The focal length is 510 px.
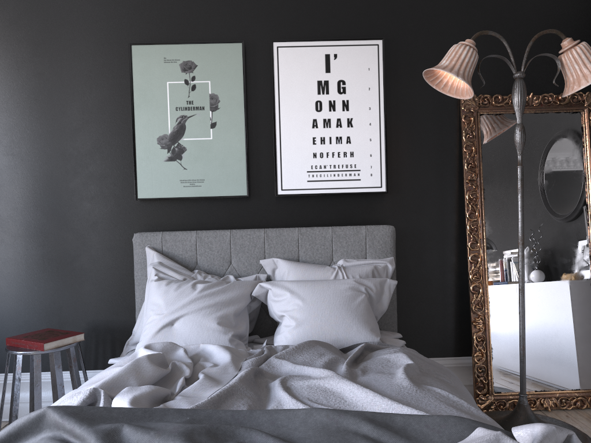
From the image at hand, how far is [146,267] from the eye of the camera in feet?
11.3

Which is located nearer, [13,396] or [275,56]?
[13,396]

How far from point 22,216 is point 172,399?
7.38 ft

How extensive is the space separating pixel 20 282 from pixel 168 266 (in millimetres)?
1162

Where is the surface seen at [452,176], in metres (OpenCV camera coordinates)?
(1.12, -0.40, 3.64)

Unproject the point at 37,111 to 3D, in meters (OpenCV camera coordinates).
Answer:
(-1.79, -0.83, 3.55)

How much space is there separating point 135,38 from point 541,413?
378 cm

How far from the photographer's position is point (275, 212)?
3622mm

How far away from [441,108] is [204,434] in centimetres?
288

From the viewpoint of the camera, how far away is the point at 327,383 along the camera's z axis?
203 centimetres

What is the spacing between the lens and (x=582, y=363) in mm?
3524

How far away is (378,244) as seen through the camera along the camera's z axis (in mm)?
3480

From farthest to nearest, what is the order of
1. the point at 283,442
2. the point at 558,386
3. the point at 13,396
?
1. the point at 558,386
2. the point at 13,396
3. the point at 283,442

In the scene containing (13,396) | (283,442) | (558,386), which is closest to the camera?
(283,442)

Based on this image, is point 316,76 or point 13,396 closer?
point 13,396

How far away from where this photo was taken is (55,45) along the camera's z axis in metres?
3.54

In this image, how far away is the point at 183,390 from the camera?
2027 millimetres

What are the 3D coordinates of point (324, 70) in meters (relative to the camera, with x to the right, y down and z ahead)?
(0.20, -1.12, 3.54)

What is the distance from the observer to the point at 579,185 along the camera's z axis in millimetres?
3584

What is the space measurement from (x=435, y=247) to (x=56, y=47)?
9.85ft

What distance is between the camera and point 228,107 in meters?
3.54

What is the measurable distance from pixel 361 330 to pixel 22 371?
246 centimetres

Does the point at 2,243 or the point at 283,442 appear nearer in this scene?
the point at 283,442
